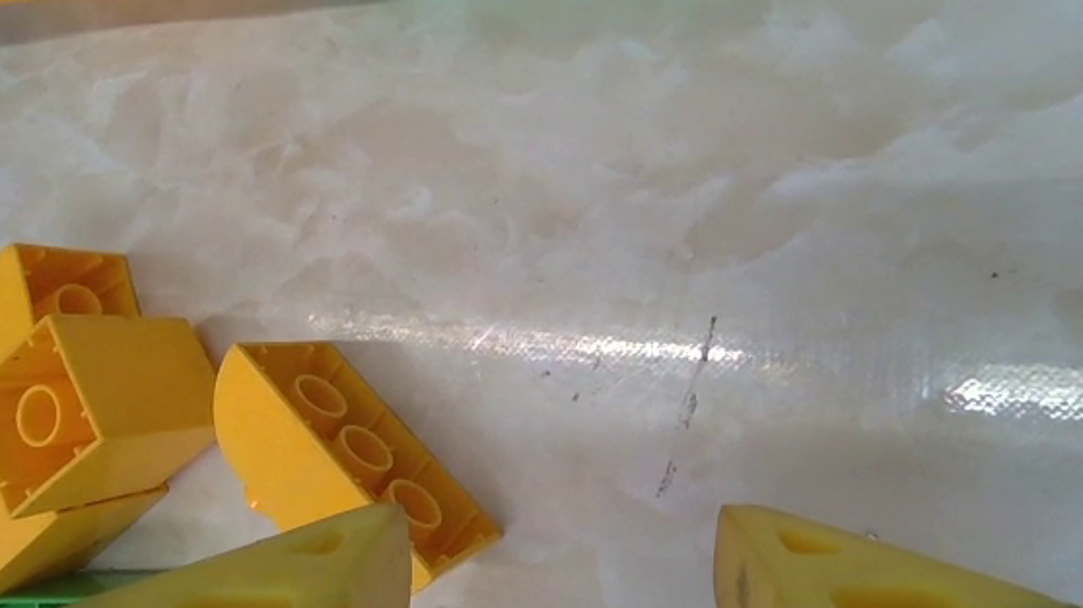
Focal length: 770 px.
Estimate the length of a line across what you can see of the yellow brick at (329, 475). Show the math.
Real span ≈ 3.5 cm
Edges: (277, 523), (395, 416)
Span in pixels = √((395 − 277)² + (523 − 416)²) = 159 px
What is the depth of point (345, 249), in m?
0.188
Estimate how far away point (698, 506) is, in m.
0.154
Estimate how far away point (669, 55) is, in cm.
16.5
